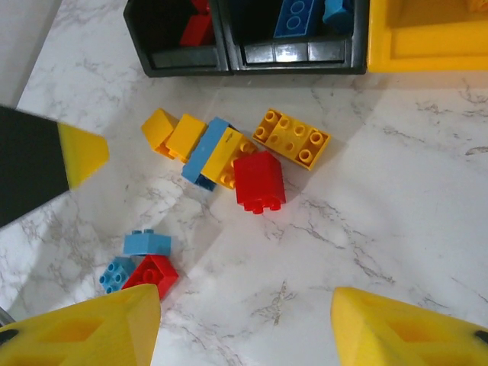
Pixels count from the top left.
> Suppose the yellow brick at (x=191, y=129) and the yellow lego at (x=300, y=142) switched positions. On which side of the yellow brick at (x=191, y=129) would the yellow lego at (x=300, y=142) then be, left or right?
left
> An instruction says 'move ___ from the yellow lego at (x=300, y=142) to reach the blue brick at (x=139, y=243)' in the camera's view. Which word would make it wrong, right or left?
right
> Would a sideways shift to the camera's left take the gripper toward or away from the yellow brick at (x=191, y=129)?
toward
